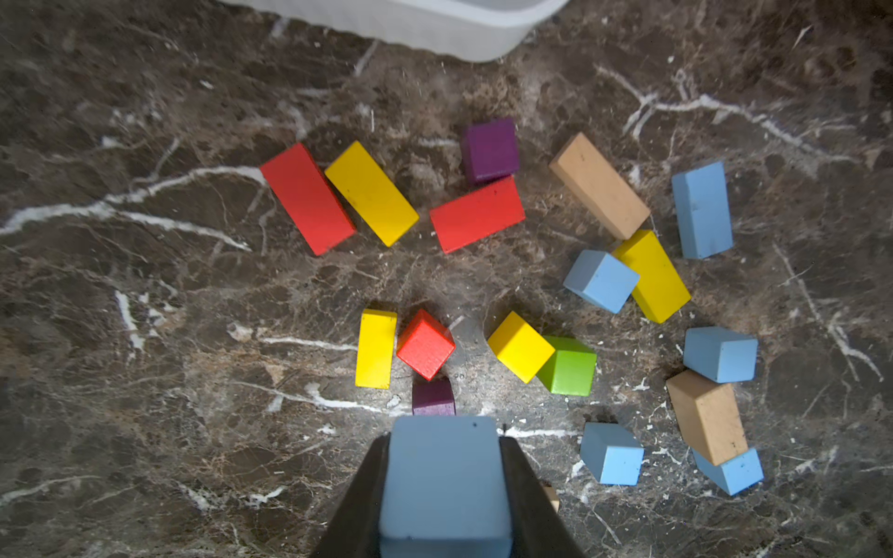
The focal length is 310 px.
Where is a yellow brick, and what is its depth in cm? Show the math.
Location: (656, 280)
Endpoints: (628, 239), (672, 314)
Apparent size = √((672 - 628)² + (314 - 239)²) = 87 px
True size ≈ 6.4 cm
Depth = focal length × true size / apparent size = 310 × 6.4 / 87 = 22.8 cm
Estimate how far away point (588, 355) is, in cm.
21.6
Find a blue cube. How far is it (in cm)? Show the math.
Location: (601, 280)
Endpoints: (588, 301), (615, 258)
Apparent size = √((615 - 588)² + (301 - 258)²) = 51 px
True size ≈ 3.2 cm
Depth = focal length × true size / apparent size = 310 × 3.2 / 51 = 19.5 cm
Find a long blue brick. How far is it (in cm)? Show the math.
Location: (701, 210)
Endpoints: (696, 169), (710, 255)
Apparent size = √((710 - 696)² + (255 - 169)²) = 87 px
True size ≈ 6.0 cm
Depth = focal length × true size / apparent size = 310 × 6.0 / 87 = 21.4 cm
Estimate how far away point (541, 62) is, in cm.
21.2
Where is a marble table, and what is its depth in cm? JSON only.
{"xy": [145, 289], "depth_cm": 21.0}
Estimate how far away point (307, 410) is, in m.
0.233
